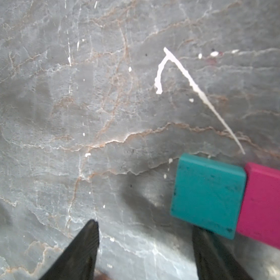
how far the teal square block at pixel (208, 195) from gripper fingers 38 mm.
